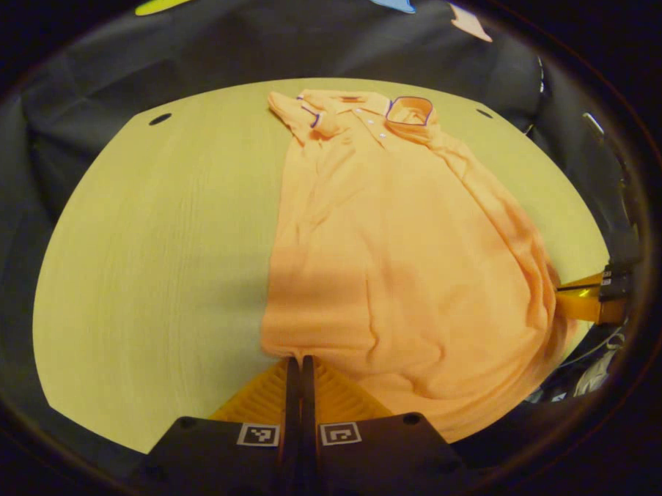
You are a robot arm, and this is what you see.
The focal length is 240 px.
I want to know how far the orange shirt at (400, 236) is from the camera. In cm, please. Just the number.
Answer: 19.7
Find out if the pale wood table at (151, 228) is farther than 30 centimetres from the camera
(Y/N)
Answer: N
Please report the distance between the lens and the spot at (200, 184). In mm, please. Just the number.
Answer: 225
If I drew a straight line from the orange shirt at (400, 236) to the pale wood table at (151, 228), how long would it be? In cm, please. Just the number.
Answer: 24.4
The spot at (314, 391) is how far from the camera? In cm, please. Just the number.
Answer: 9.4
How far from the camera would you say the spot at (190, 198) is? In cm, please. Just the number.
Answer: 21.3
